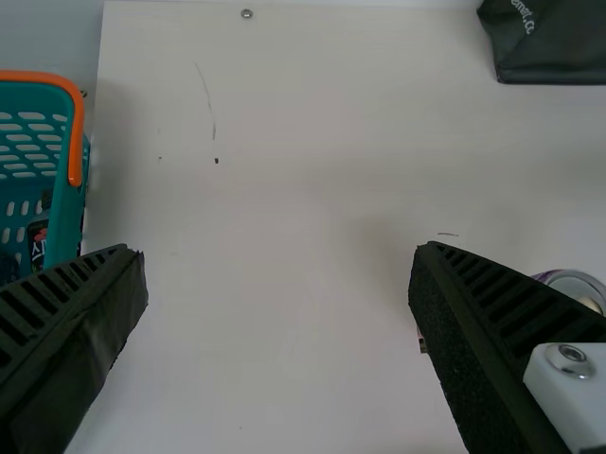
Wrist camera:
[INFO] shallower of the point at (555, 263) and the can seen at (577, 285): can seen at (577, 285)
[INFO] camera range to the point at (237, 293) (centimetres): 34.8
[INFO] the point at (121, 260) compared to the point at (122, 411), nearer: point at (121, 260)
